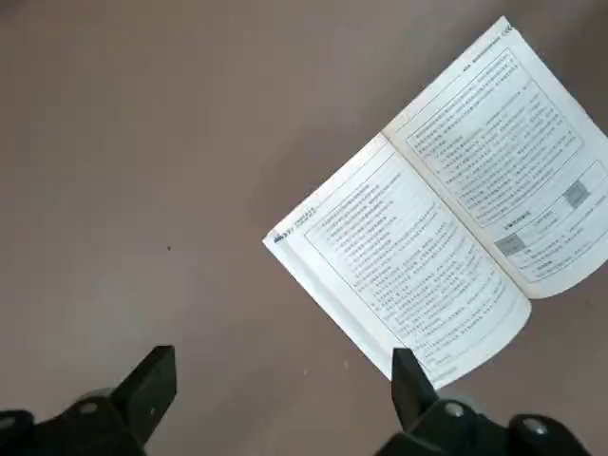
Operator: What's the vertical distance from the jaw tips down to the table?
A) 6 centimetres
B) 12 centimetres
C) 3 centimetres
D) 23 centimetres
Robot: D
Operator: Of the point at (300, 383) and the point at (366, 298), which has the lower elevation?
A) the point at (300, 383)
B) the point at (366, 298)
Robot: A
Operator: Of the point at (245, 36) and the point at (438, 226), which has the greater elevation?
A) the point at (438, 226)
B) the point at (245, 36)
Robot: A
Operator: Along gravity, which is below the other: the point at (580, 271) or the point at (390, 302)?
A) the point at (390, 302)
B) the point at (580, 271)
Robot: A
